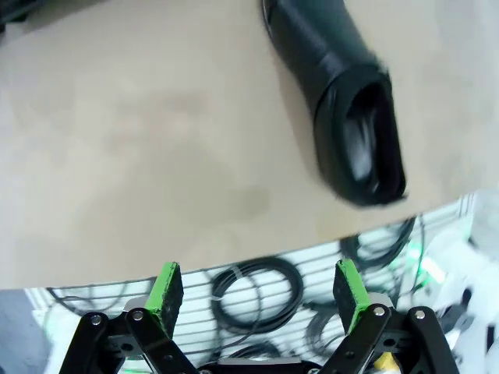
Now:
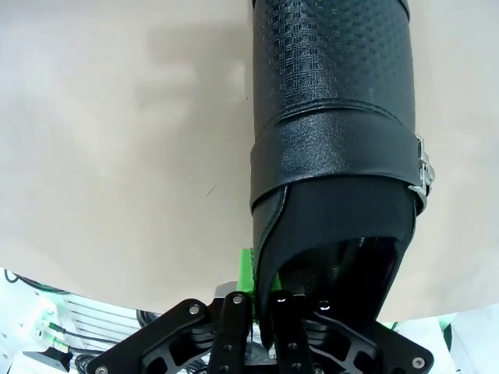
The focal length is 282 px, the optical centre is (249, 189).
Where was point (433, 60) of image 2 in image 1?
[365, 27]
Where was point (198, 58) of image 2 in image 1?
[241, 62]
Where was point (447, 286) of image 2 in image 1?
[440, 172]
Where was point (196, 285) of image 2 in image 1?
[274, 217]
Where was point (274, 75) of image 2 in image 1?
[297, 52]
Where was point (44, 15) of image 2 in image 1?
[123, 54]
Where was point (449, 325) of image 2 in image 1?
[470, 236]
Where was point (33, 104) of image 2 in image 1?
[128, 117]
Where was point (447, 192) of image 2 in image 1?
[406, 101]
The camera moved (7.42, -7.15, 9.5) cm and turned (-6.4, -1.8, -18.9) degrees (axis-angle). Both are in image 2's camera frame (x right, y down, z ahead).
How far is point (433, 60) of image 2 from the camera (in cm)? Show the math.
Match in image 1: (365, 27)
Lens distortion: too large to triangulate
Depth ~ 14.4 cm
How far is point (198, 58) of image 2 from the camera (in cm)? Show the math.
Match in image 1: (241, 62)
Lens distortion: too large to triangulate
Depth ~ 14.5 cm
